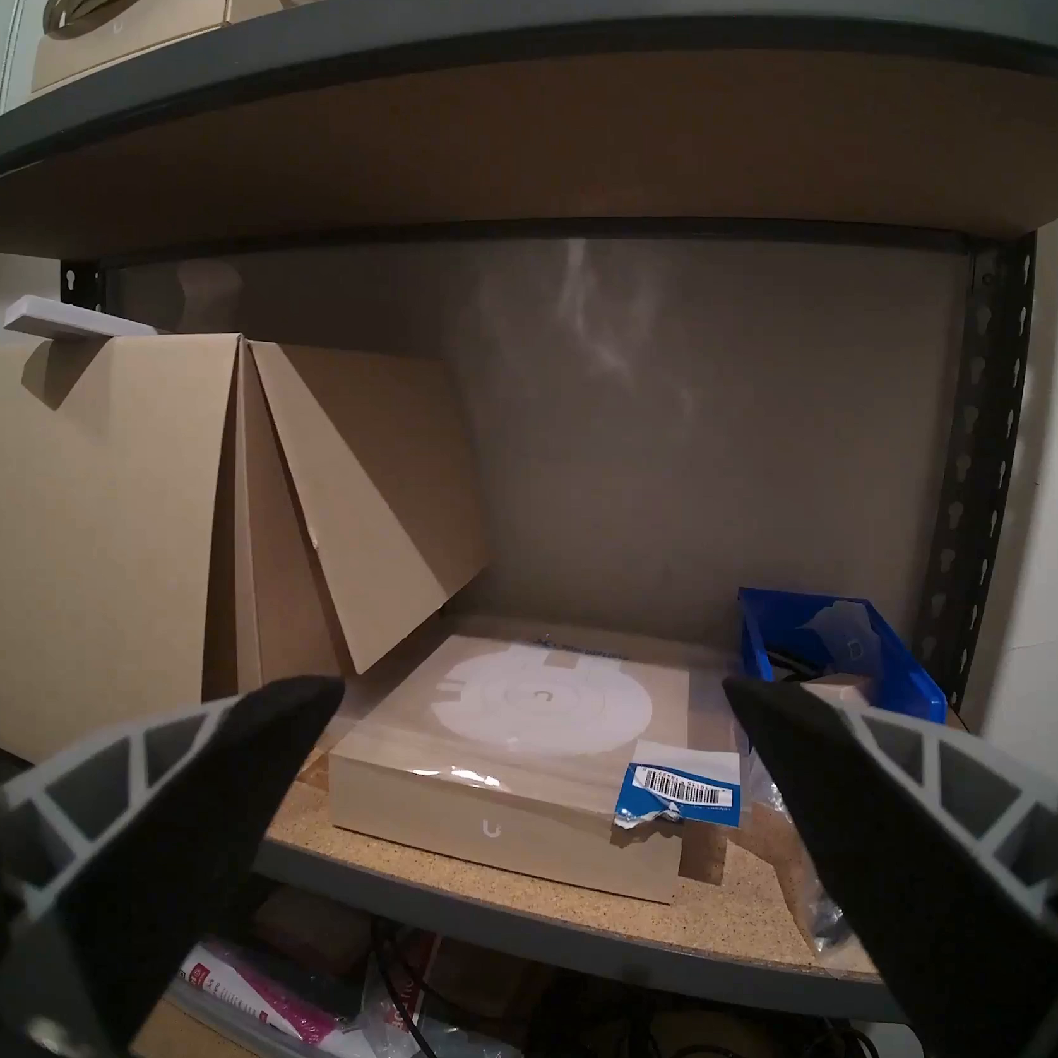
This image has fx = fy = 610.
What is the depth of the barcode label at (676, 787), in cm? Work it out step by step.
Physical size ≈ 4.6 cm
Endpoints: (633, 776), (732, 803)
Size in the image = sqrt((732 - 633)^2 + (803 - 776)^2) = 103 px
Distance = focal length * physical size / size in the image = 610 * 4.6 / 103 = 27.2 cm
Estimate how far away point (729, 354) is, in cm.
49.4
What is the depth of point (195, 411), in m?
0.289
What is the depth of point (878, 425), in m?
0.476
